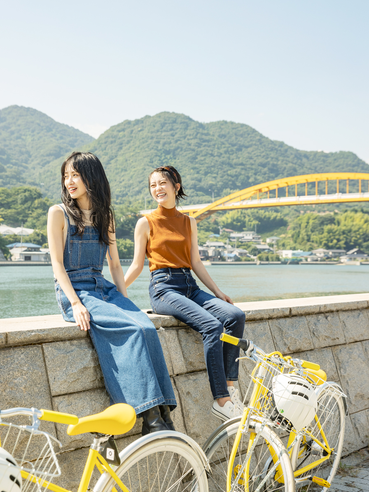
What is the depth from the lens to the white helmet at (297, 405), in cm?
209.6
